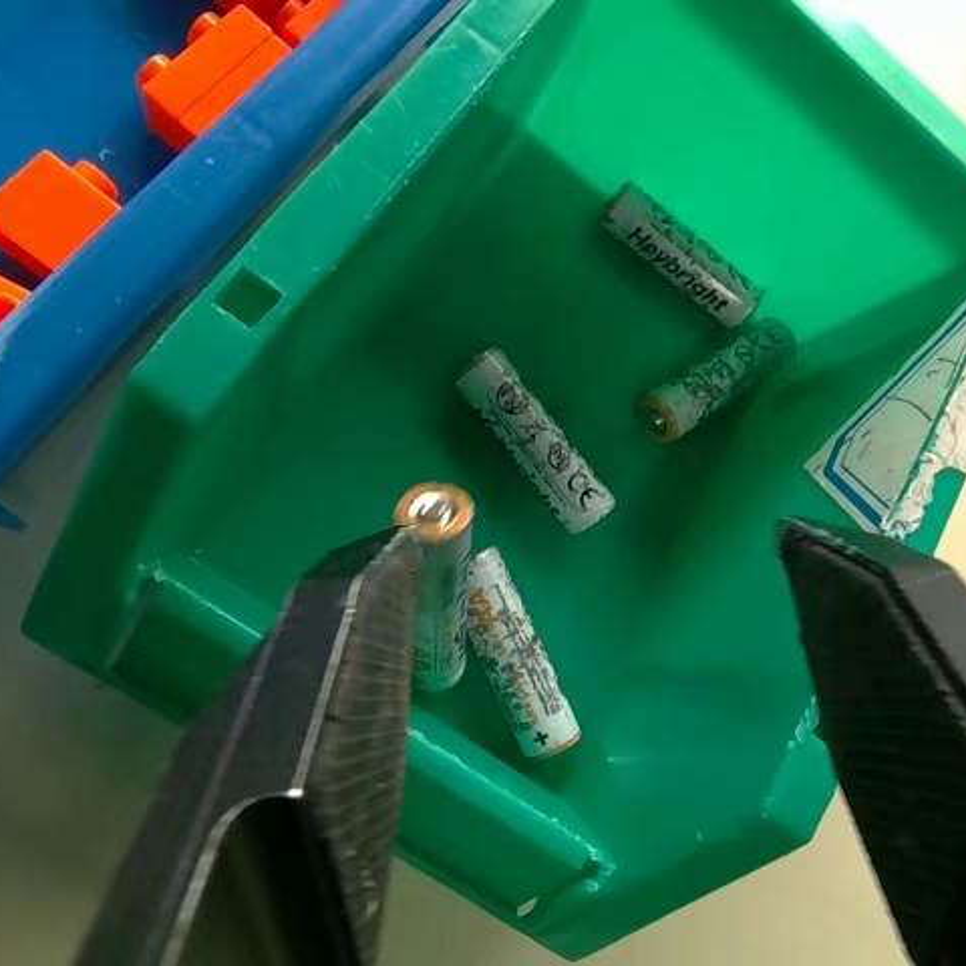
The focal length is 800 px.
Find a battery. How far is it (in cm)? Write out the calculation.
Location: (576, 494)
Opposite edges: (473, 362), (596, 521)
Span in pixels = √((596 - 473)² + (521 - 362)²) = 201 px
Real span ≈ 4.8 cm
Distance = focal length · real span / span in pixels = 800 · 4.8 / 201 = 19.1 cm
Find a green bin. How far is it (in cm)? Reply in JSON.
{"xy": [818, 135], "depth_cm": 17.7}
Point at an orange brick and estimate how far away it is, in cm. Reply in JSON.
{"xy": [53, 206], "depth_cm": 14.4}
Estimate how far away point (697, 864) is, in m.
0.12
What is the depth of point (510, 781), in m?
0.13
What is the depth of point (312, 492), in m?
0.18
